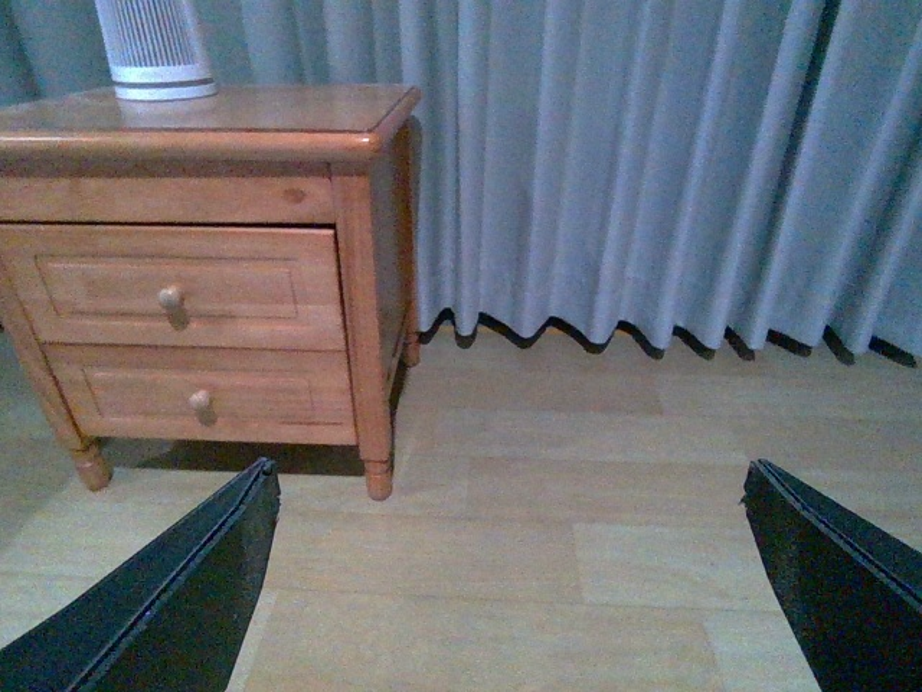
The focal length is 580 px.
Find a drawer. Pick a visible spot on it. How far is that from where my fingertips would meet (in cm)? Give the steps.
Where the fingertips would meet: pixel (506, 481), depth ≈ 10.0 cm
Drawer: pixel (235, 287), depth ≈ 63.5 cm
Ahead = object depth − fingertip depth = 63.5 − 10.0 = 53.5 cm
Right of the fingertips ≈ -25.9 cm
Down from the fingertips ≈ -9.5 cm
Straight-line distance = √(ahead² + right² + down²) = √(53.5² + (-25.9)² + (-9.5)²) = 60.2 cm
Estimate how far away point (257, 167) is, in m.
0.564
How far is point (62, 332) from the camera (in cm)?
66.9
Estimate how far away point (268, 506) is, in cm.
9.7
